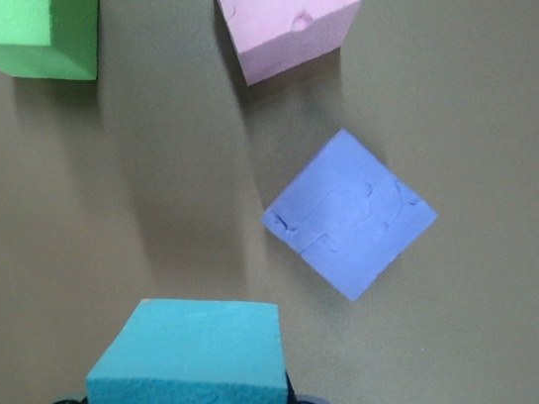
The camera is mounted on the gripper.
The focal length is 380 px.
(1) Which direction, left or right in the image, do you nudge the pink block near x=278, y=35 to move it nearer the green cube near x=28, y=39?
Solution: left
(2) If you're looking at the light blue block near x=346, y=213 in the image and want to look at the green cube near x=28, y=39 next, which way do you shift your gaze, right or left?
Solution: left
(3) In a Cartesian frame with y pointing up over the image, would subtracting the y of the green cube near x=28, y=39 from the y of the light blue block near x=346, y=213 give a negative or positive number?
Solution: negative
